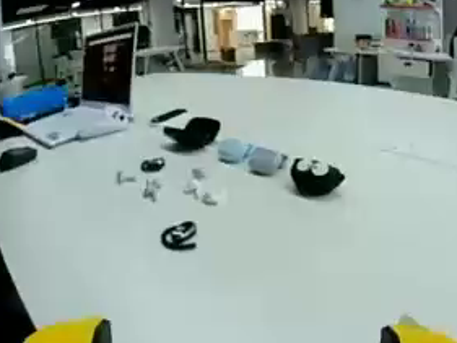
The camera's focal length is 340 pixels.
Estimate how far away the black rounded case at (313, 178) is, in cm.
44.4
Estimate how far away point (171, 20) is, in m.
5.300
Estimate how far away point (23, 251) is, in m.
0.341
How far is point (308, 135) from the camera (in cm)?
67.1
